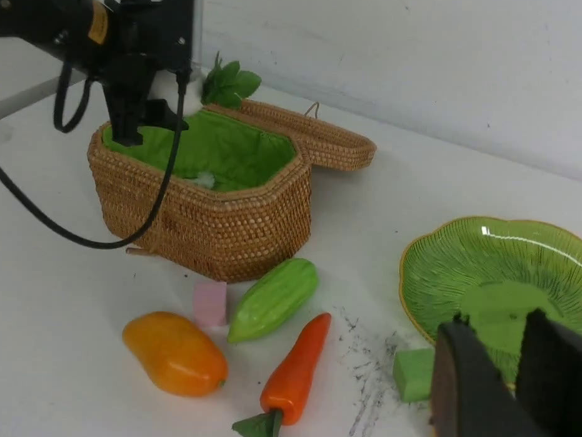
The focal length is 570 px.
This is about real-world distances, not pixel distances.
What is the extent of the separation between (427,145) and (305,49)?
278 millimetres

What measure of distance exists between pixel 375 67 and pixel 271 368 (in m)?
0.563

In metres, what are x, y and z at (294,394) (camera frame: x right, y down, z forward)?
(0.003, 0.157, 0.506)

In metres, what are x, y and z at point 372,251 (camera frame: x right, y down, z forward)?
(0.102, 0.042, 0.708)

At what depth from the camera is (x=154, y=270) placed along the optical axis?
68.2cm

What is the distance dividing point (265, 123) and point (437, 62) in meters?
0.319

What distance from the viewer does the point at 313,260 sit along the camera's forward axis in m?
0.696

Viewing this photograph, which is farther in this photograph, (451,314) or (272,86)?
(272,86)

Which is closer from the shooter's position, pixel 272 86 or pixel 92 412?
pixel 92 412

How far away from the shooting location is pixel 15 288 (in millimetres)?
663

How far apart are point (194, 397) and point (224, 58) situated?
0.751 meters

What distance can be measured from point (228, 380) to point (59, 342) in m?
0.191

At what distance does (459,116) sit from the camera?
0.896 meters

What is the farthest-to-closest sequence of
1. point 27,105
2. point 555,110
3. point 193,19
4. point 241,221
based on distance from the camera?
point 27,105 → point 555,110 → point 241,221 → point 193,19

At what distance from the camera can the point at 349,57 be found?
3.131 ft

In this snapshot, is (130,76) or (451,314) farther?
(451,314)

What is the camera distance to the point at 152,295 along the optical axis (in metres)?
0.649

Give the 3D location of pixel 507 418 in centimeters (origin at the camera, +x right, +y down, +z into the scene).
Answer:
(2.9, 2.7, 7.8)

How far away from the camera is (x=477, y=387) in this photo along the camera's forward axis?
8.6 centimetres

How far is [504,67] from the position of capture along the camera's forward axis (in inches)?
32.15

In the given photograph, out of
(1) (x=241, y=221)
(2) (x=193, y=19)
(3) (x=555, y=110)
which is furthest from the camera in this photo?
(3) (x=555, y=110)

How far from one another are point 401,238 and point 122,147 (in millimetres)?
372

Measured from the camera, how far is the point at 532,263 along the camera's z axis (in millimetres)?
666
